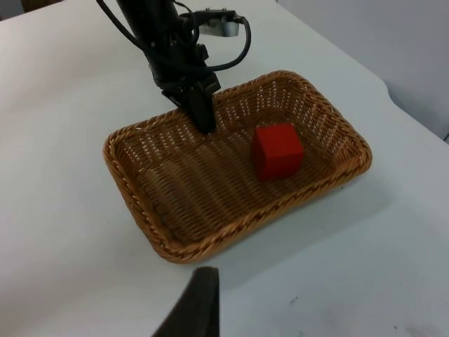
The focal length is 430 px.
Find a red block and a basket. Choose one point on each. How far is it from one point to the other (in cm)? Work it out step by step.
Red block: pixel (276, 147), depth ≈ 51.3 cm
Basket: pixel (192, 192), depth ≈ 53.2 cm
Difference across the image ≈ 11.6 cm
Depth difference = 53.2 - 51.3 = 1.9 cm
Straight-line distance = sqrt(difference across the image^2 + depth difference^2) = sqrt(11.6^2 + 1.9^2) = 11.8 cm
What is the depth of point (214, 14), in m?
0.506
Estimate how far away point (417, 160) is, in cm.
61.5
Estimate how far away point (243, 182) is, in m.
0.547
